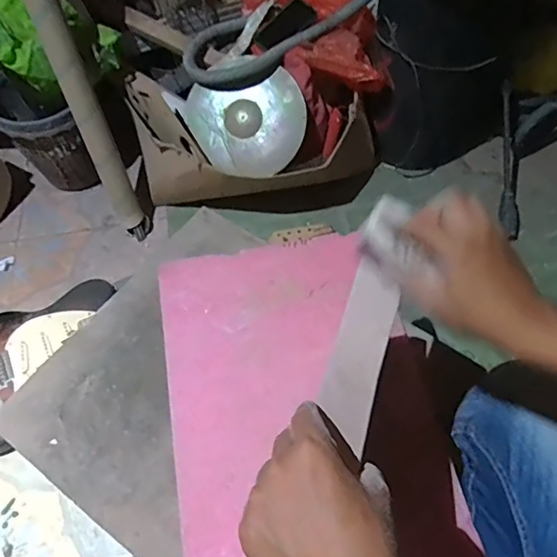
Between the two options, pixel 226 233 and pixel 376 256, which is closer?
pixel 376 256

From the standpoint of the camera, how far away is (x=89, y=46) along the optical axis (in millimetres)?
1135

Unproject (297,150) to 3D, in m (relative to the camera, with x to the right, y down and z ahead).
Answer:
(0.044, -0.301, 1.206)

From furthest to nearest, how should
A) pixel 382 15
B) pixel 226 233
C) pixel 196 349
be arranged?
pixel 382 15 > pixel 226 233 > pixel 196 349

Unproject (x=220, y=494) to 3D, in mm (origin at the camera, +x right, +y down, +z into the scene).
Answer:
(-71, 263, 624)

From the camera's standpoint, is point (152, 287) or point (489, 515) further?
point (152, 287)

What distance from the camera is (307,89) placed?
1215 mm

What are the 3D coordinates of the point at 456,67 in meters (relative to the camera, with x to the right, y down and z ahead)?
(0.408, -0.483, 1.170)

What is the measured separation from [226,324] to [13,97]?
962mm

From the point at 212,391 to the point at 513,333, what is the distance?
414mm

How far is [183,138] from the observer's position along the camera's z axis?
47.50 inches

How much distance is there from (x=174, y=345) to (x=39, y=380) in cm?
19.1

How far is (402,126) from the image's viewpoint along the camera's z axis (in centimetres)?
132.7

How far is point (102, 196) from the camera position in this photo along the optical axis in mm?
1405

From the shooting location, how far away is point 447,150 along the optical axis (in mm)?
1393

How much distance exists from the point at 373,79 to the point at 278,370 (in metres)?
0.819

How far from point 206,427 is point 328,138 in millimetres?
847

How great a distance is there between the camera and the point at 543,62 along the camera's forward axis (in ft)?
4.139

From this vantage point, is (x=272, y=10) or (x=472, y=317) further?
(x=272, y=10)

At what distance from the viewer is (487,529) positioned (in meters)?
0.576

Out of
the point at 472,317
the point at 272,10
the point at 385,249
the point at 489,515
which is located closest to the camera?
the point at 472,317

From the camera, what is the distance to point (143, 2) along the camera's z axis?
53.67 inches

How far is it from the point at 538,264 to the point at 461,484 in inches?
32.36
